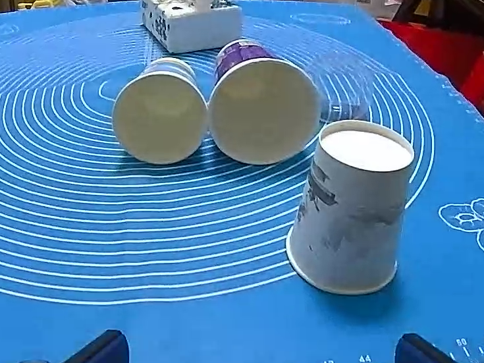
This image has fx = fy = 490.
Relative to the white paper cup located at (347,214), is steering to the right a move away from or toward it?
toward

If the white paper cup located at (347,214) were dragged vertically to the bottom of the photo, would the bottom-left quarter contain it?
no

